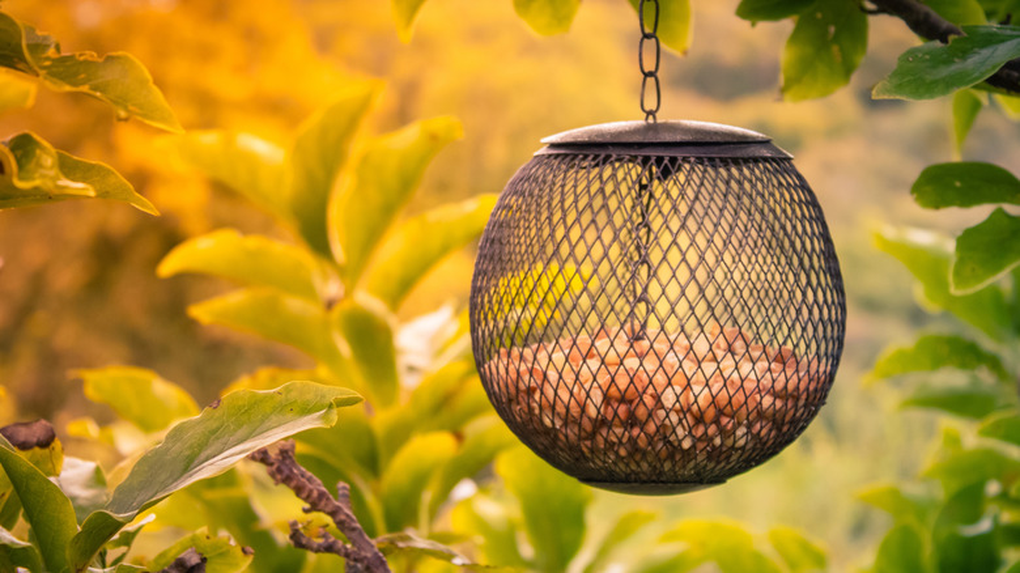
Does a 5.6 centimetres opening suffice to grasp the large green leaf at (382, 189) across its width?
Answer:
yes
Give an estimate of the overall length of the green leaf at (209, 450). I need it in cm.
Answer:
about 12.8 centimetres
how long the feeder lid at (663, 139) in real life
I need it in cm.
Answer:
about 10.8 centimetres
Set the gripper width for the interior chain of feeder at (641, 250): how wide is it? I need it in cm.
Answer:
about 0.7 centimetres
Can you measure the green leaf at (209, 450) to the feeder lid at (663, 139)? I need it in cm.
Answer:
about 23.0 centimetres
